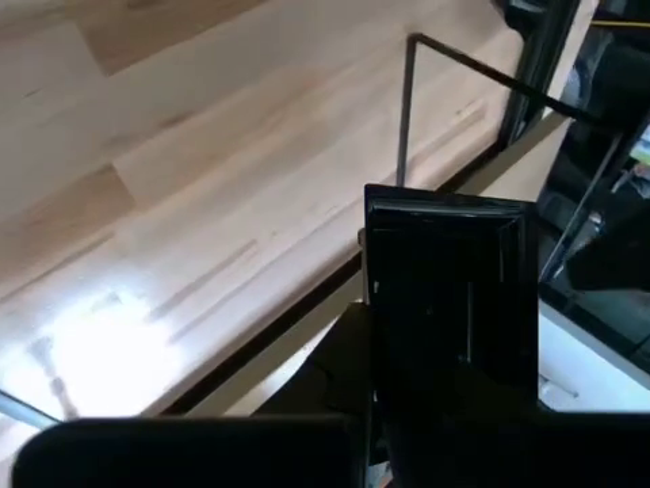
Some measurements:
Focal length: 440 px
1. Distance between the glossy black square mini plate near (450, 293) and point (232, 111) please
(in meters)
0.219 m
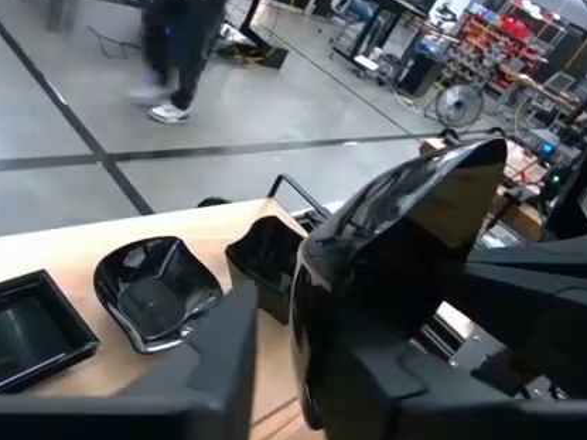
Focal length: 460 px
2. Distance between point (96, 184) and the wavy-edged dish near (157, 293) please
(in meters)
1.841 m
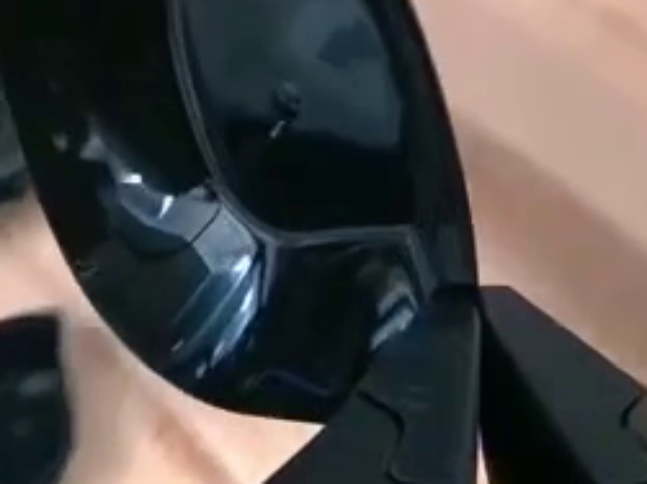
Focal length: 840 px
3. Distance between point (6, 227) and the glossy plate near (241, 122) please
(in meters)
0.319 m
